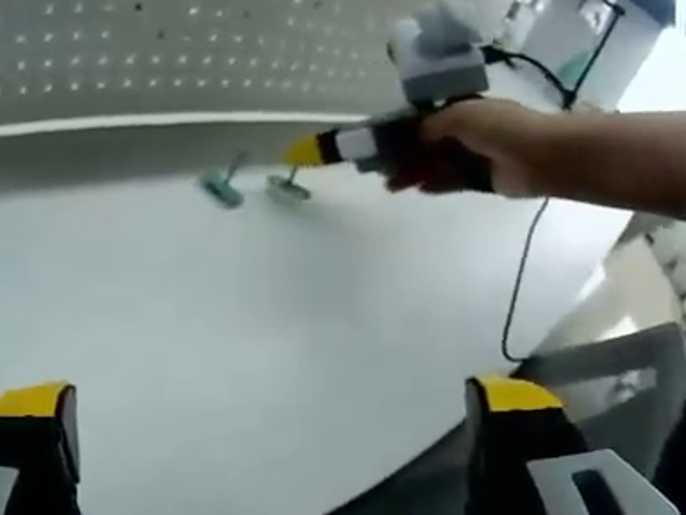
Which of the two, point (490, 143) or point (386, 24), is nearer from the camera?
point (490, 143)

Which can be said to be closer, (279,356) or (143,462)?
(143,462)

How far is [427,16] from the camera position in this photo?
22.3cm

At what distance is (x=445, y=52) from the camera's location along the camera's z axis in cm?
23.3

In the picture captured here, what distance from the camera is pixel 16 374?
16.1cm

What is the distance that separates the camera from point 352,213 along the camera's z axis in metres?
0.387

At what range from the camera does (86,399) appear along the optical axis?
17.9 cm

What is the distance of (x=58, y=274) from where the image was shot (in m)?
0.211

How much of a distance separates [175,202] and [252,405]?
0.178 metres

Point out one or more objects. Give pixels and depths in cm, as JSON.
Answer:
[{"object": "counter", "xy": [138, 326], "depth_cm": 22.3}]

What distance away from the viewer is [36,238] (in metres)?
0.214

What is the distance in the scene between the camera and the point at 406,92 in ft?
0.844

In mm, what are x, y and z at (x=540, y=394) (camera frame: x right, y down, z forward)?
(61, 42, 99)

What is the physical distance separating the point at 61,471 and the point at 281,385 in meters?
0.195

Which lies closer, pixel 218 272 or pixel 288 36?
pixel 218 272

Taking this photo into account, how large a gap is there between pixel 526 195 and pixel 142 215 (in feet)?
0.986

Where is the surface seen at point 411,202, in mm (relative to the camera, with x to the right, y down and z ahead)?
(83, -63, 447)

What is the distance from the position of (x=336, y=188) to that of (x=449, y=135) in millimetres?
167
